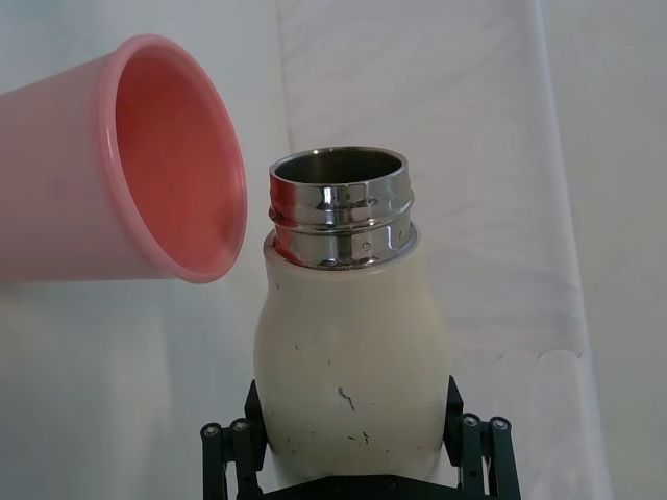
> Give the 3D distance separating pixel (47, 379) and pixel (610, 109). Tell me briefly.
23.2 inches or so.
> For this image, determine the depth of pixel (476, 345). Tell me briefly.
Around 17.0 inches.
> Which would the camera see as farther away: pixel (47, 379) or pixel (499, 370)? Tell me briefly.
Pixel (499, 370), I'd say.
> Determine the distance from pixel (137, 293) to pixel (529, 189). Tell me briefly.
Just about 15.1 inches.
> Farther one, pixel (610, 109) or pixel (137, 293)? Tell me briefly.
Pixel (610, 109).
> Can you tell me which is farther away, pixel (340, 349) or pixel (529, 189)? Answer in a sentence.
I'd go with pixel (529, 189).
